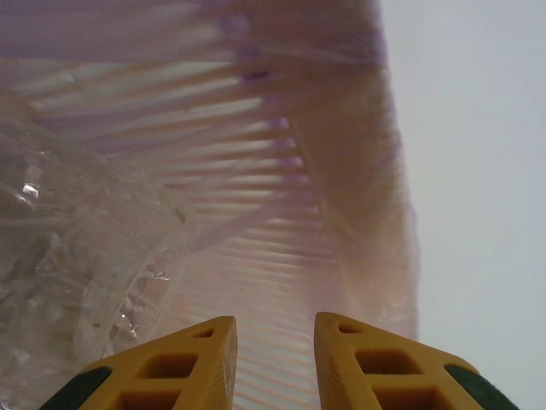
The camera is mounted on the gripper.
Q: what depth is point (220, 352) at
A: 7.1 cm
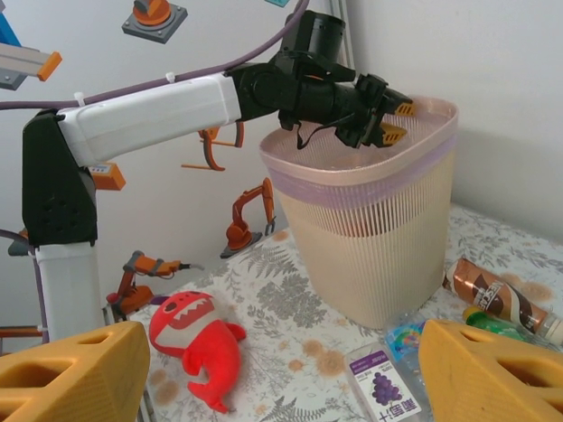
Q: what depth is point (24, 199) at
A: 34.1 cm
